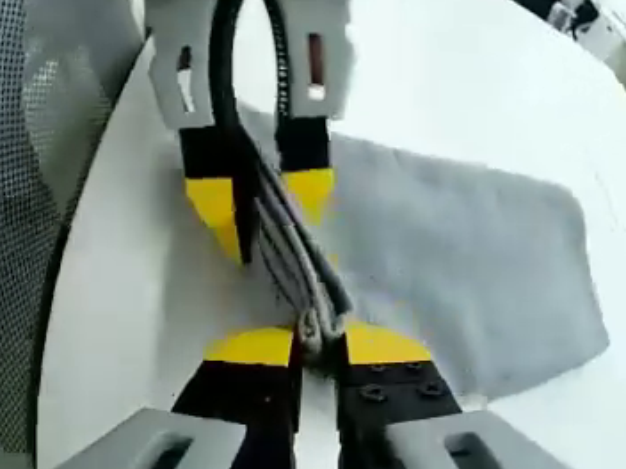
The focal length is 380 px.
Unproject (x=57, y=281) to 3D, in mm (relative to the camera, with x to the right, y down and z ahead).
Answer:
(-127, 31, 158)

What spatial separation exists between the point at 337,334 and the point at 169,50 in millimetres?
124

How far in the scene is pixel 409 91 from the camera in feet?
1.05

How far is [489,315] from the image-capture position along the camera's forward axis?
0.791ft

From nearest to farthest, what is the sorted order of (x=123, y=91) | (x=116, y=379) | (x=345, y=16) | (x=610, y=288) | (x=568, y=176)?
(x=345, y=16) → (x=116, y=379) → (x=123, y=91) → (x=610, y=288) → (x=568, y=176)

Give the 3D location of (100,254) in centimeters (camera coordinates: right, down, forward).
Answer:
(-10.9, 1.5, 17.2)

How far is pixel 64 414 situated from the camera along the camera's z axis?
0.13 meters

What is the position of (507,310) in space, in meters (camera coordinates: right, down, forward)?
(0.143, 0.062, 0.250)

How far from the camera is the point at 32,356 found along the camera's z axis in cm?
15.2

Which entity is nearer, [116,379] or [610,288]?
[116,379]

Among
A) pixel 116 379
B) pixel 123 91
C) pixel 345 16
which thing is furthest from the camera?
pixel 123 91

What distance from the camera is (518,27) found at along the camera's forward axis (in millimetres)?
574

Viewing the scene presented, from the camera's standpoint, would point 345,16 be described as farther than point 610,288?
No

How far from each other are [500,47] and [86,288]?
1.951ft

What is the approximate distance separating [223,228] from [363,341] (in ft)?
0.30

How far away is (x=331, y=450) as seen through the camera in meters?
0.17

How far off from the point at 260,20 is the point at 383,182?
186 millimetres

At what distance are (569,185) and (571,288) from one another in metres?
0.14

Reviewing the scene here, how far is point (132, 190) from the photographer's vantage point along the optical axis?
0.631ft

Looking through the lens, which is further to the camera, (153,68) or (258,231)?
(258,231)

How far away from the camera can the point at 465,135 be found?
0.32m

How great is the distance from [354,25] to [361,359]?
352 mm

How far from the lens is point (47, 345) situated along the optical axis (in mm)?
143
